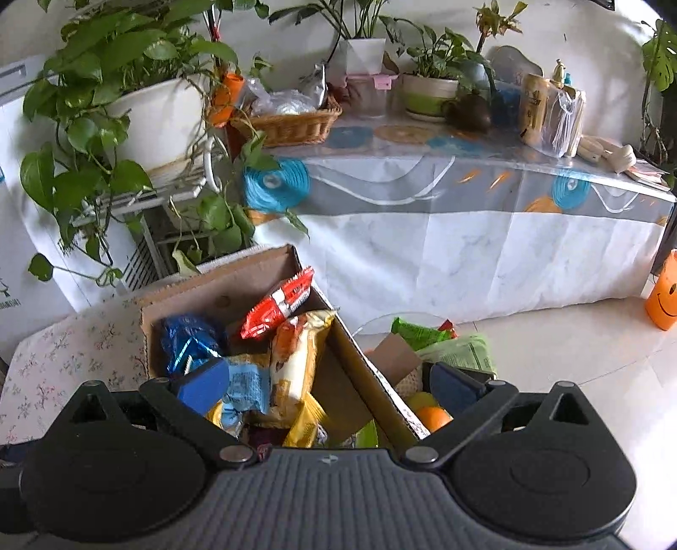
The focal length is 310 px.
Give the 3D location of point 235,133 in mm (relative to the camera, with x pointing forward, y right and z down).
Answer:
(504, -170, -284)

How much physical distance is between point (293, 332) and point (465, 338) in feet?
1.152

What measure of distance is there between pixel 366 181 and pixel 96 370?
19.52 inches

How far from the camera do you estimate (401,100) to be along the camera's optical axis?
2.066 feet

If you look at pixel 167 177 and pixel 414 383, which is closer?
pixel 167 177

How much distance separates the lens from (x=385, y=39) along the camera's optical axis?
50.5 centimetres

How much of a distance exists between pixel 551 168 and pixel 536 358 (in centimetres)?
45.5

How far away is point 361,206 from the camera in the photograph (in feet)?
1.659

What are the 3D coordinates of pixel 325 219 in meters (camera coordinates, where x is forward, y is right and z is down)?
(0.518, -0.006, -0.117)

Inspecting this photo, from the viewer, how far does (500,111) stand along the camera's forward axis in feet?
1.856

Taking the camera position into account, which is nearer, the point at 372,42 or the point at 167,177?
the point at 167,177

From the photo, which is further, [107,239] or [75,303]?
[107,239]

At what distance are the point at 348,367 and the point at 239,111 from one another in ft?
1.486

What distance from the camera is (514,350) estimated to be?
669mm

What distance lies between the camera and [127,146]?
31.8 cm

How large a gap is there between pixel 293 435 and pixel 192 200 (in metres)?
0.344

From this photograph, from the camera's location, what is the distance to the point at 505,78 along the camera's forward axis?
58.0cm

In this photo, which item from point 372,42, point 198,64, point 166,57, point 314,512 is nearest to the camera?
point 314,512

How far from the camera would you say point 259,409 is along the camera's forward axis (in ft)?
0.774

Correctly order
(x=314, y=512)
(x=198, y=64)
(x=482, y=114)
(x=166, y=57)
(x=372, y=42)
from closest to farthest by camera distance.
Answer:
(x=314, y=512) → (x=166, y=57) → (x=198, y=64) → (x=372, y=42) → (x=482, y=114)

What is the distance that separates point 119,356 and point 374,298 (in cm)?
48.4

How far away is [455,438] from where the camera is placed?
0.198 feet

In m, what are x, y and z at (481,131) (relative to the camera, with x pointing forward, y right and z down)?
(0.568, 0.335, -0.346)
